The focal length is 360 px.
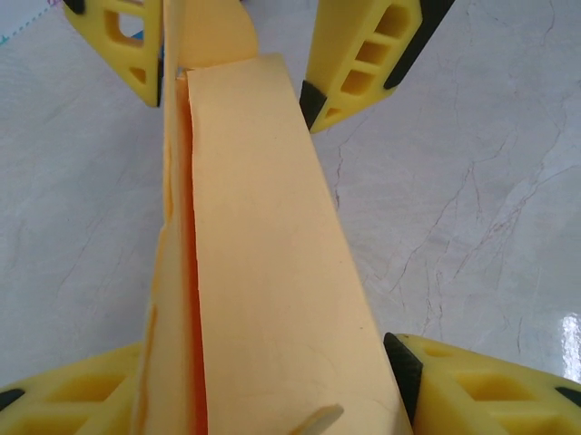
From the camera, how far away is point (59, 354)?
0.193 m

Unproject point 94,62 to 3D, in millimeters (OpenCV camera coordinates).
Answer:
(-203, -166, 376)

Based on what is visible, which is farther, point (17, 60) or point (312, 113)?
point (17, 60)

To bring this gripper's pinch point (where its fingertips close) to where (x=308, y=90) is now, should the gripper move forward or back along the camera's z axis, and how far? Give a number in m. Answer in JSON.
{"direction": "forward", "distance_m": 0.052}

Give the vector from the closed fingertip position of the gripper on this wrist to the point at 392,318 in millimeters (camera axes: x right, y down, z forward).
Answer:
(53, 15, 84)

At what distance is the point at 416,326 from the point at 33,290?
0.226 m

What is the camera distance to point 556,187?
20.5 centimetres

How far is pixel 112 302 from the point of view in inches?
8.15

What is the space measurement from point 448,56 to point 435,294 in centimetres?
21.2

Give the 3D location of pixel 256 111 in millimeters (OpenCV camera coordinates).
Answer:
(-9, -35, 115)

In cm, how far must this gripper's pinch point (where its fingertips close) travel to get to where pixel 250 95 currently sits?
8.2

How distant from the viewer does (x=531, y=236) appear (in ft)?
0.625

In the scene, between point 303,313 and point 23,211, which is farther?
point 23,211

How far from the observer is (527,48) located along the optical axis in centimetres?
28.1

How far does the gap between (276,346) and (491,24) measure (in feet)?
1.167

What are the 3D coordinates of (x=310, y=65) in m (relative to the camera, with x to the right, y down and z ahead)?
(0.010, -0.062, 0.145)

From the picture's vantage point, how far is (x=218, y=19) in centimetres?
12.3

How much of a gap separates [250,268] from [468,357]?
51mm

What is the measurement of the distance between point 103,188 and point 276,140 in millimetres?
204

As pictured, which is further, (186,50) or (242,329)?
(186,50)

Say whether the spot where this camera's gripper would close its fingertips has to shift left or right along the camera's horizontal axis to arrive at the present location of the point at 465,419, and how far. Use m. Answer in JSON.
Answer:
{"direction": "right", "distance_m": 0.027}

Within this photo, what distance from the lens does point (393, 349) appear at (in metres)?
0.084

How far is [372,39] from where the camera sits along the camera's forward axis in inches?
4.65

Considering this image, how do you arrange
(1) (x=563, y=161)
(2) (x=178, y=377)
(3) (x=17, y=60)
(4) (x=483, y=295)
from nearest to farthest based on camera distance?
1. (2) (x=178, y=377)
2. (4) (x=483, y=295)
3. (1) (x=563, y=161)
4. (3) (x=17, y=60)

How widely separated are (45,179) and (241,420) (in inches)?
11.37

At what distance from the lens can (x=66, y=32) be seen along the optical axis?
433mm

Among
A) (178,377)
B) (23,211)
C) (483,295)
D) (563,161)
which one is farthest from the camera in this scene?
(23,211)
